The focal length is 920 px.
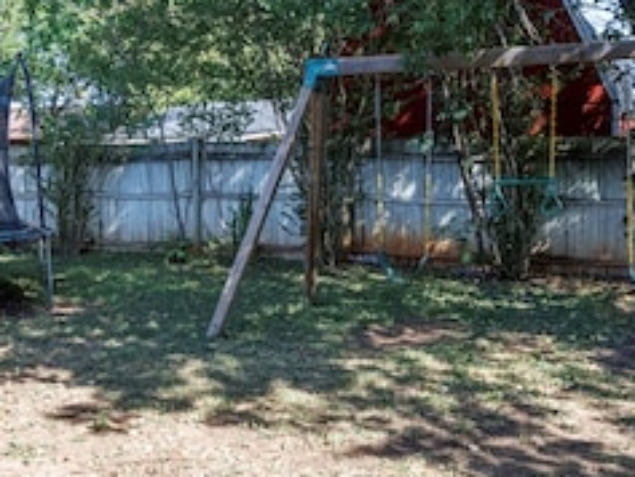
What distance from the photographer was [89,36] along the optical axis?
11870mm

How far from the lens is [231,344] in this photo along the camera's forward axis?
20.5 feet

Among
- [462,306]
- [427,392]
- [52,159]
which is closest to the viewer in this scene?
[427,392]

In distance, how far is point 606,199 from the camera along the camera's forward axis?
992cm

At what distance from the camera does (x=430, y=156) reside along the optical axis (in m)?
9.60

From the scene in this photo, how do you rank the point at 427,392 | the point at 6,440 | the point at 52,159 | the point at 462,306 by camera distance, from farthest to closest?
the point at 52,159 > the point at 462,306 > the point at 427,392 > the point at 6,440

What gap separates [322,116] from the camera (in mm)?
7202

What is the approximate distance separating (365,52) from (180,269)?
3.24 meters

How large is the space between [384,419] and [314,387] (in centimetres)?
69

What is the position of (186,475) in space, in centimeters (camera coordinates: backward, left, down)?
(-369, 52, 93)

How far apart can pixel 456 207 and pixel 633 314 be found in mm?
3390

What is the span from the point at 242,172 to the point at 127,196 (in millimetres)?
1906

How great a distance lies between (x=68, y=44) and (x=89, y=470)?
9442mm

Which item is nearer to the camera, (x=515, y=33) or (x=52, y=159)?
(x=515, y=33)

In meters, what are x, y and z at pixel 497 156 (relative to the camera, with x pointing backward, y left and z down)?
(-8.69, -1.70, -0.78)

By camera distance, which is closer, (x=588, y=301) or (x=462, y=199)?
(x=588, y=301)

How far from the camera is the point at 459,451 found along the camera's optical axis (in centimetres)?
405

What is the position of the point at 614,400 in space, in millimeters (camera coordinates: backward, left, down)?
(-4903, -1566, 848)

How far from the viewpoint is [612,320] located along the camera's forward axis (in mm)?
7314

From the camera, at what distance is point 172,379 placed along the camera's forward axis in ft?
17.4

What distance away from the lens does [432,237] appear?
10.8m

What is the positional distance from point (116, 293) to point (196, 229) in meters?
3.74

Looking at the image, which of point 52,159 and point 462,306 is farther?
point 52,159
